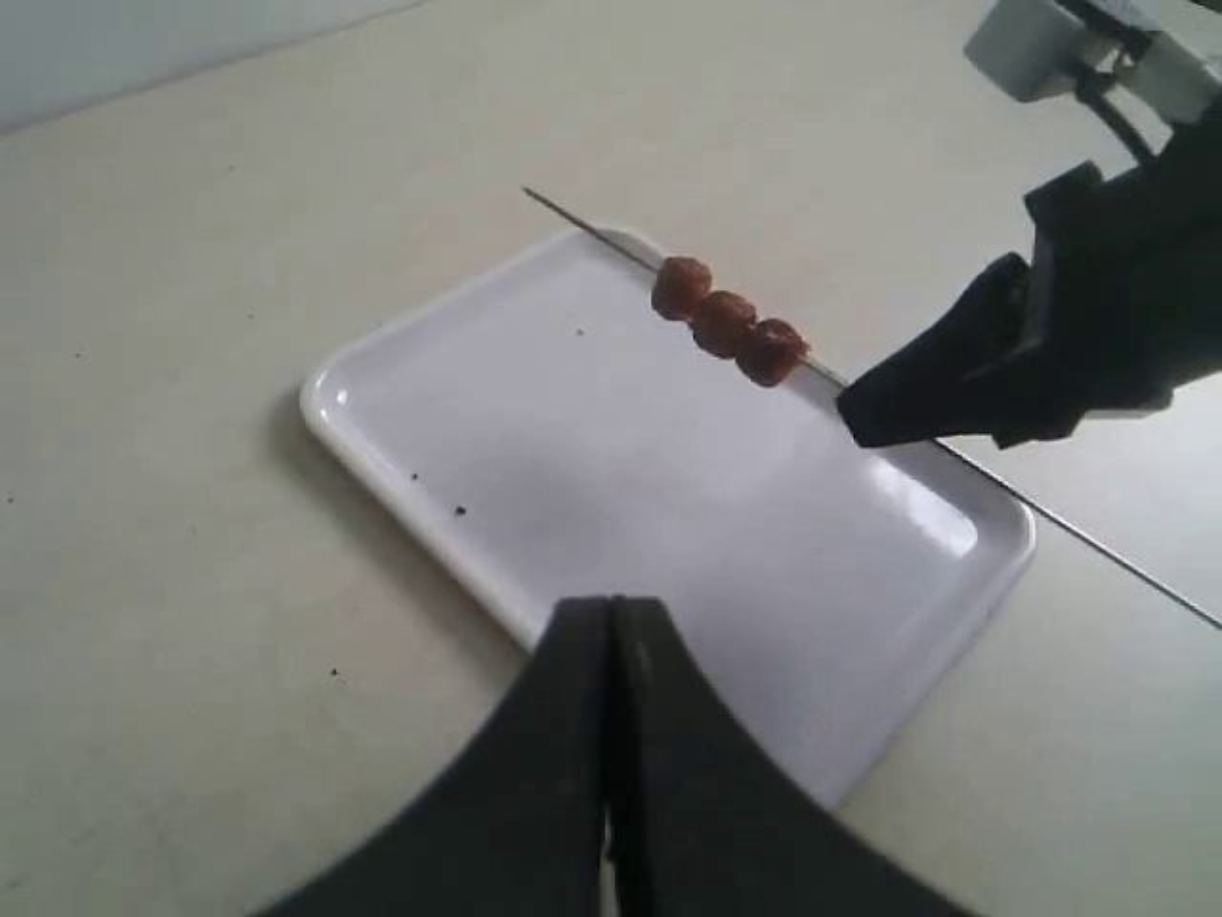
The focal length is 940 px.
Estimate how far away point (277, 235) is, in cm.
46.7
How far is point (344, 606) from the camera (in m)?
0.34
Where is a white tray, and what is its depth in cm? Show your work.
Location: (825, 572)
Endpoints: (376, 332), (941, 671)
Span in pixels = √((941 - 376)² + (671 - 332)²) = 659 px
Physical span ≈ 26.7 cm
Depth = focal length · physical span / span in pixels = 940 · 26.7 / 659 = 38.1 cm
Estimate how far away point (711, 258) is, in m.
0.49
